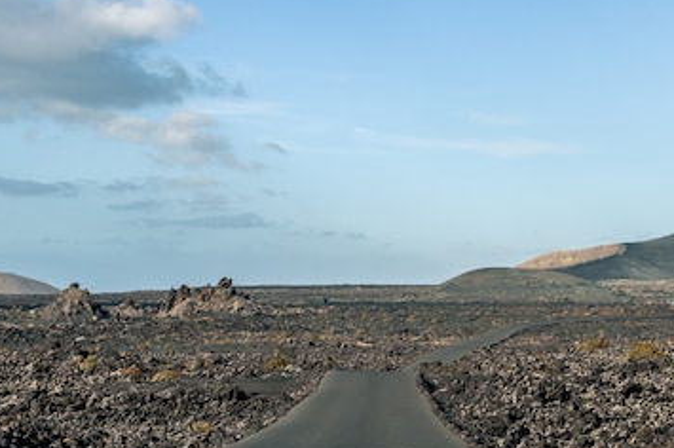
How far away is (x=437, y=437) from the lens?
95.8ft

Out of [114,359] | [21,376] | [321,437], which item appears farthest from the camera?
[114,359]

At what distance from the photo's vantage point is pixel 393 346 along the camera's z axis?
77.5 metres

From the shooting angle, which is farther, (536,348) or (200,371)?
(536,348)

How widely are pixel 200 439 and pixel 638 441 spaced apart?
12270mm

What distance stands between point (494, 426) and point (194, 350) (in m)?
40.6

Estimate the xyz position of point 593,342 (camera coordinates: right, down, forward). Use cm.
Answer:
(1505, 700, 6424)

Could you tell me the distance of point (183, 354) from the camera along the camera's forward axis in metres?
66.2

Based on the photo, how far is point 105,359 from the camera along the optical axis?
56.4m

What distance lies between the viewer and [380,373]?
5363 cm

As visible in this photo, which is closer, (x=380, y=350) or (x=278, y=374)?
(x=278, y=374)

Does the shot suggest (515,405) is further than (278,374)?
No

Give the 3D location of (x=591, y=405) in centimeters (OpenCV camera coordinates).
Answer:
(695, 498, 2992)

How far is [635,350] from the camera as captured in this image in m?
50.0

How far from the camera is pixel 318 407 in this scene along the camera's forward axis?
37628 mm

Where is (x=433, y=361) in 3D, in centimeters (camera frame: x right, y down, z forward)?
(548, 786, 6137)

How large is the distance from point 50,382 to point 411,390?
15.7 meters

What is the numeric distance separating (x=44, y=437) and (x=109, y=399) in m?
14.3

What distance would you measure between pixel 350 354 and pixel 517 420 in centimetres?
3764

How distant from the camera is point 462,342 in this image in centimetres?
7859

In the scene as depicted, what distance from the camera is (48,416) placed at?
33442 mm

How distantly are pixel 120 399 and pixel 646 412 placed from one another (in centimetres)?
2056

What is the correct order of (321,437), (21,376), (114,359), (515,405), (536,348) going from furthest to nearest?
(536,348), (114,359), (21,376), (515,405), (321,437)
